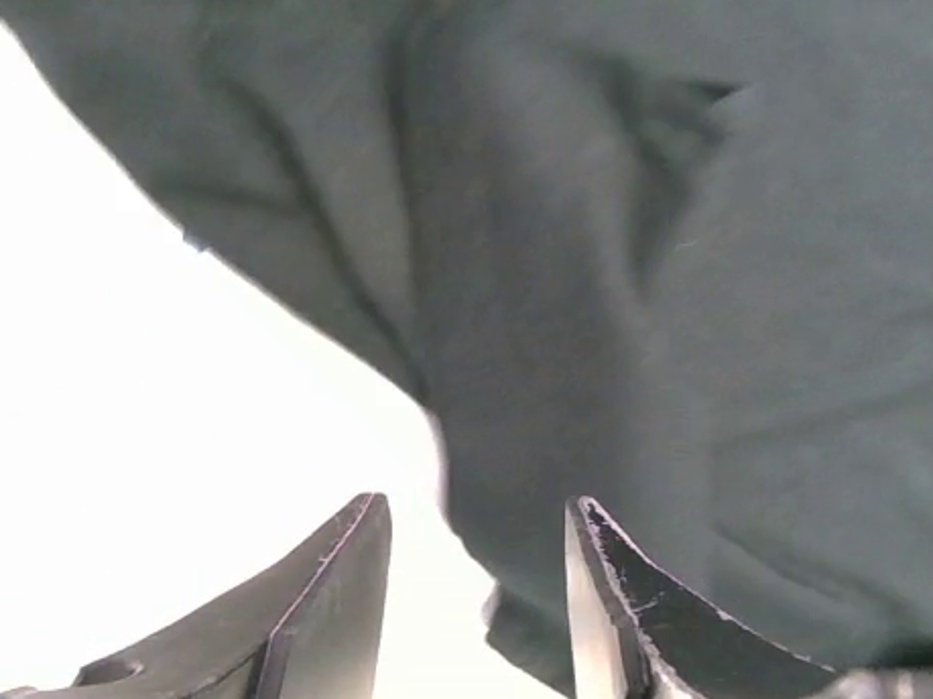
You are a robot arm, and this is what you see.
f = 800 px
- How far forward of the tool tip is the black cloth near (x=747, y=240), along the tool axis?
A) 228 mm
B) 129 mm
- B
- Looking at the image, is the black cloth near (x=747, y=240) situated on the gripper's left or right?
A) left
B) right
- B
